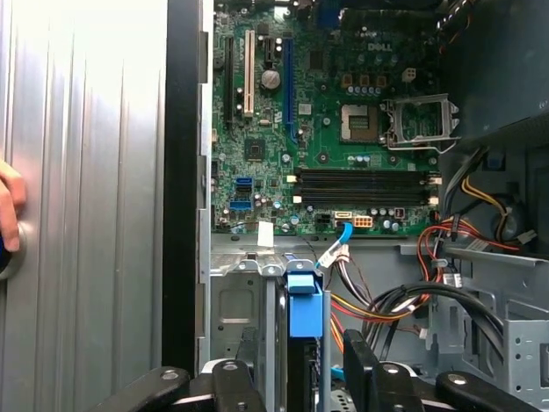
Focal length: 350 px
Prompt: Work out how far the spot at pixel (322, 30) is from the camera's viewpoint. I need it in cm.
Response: 37.0 cm.

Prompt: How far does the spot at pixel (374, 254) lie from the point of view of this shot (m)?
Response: 0.376 m.

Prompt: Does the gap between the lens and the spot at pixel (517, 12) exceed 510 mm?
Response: Nope.

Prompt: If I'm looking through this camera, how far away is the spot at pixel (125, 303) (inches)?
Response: 14.3 in.

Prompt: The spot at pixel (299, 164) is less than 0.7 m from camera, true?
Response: Yep.

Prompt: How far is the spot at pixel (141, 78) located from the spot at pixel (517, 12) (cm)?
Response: 35.0 cm.

